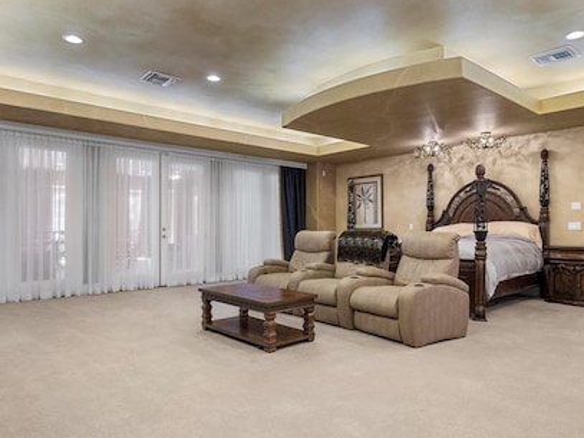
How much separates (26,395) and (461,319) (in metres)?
3.44

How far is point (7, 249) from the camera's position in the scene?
5.91m

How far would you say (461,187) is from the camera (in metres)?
7.33

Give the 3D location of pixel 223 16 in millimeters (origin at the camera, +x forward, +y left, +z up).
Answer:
(3753, 563, 1660)

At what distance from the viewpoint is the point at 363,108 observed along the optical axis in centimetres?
502

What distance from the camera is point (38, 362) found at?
3339 mm

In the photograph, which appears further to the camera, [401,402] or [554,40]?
[554,40]

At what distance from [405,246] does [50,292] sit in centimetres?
487

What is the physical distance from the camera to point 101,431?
222 centimetres

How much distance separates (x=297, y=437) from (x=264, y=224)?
6.86 metres

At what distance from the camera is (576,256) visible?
5.65 m

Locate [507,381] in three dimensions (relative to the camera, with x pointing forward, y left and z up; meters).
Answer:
(2.91, -1.42, -1.07)

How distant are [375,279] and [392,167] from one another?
4.39m

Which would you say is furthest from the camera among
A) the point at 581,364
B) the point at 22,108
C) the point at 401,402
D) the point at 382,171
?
the point at 382,171

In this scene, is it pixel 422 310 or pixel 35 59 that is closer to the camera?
pixel 422 310

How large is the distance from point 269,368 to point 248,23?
9.26 feet

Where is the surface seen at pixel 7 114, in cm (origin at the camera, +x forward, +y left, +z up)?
(550, 342, 126)

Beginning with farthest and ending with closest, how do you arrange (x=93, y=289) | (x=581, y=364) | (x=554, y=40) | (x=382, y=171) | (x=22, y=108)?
(x=382, y=171), (x=93, y=289), (x=22, y=108), (x=554, y=40), (x=581, y=364)

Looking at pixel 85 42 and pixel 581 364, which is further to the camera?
pixel 85 42

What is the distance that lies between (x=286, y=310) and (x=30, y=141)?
4.64m

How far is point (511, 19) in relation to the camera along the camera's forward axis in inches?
150

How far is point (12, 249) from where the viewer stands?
595 cm

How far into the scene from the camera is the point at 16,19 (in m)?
3.90
